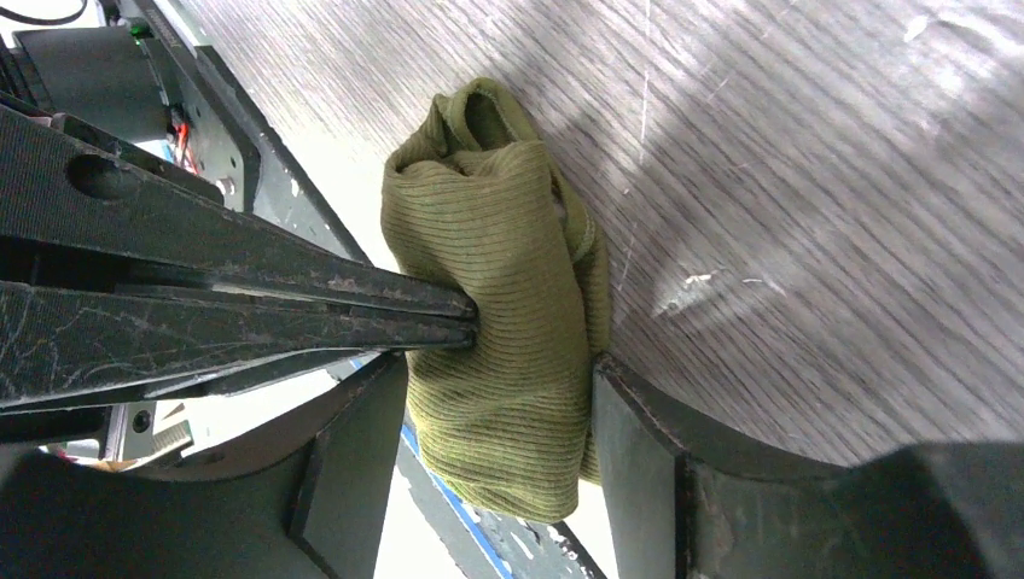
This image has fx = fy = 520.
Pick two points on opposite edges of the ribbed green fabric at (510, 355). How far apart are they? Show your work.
Actual size ≈ 11.7 cm
Opposite edges: (471, 84), (535, 520)
Apparent size = √((535 − 471)² + (520 − 84)²) = 441 px
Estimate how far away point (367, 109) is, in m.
0.19
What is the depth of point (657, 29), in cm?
10.3
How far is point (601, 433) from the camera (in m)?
0.13
